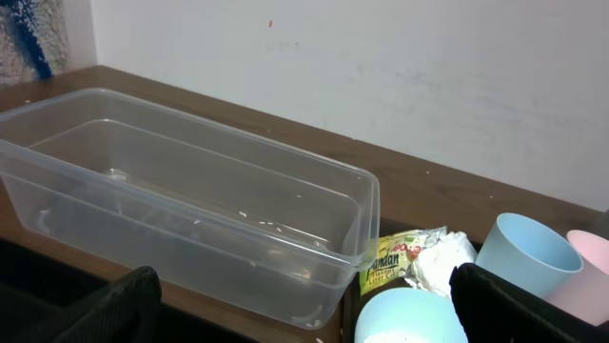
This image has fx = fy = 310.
If grasping right here misses the light-blue cup at (520, 256), was the gripper too far to the left or right in the camera view?
A) right B) left
-> B)
Should a person facing the camera turn right to look at the pink cup at (580, 296)?
A) no B) yes
-> A)
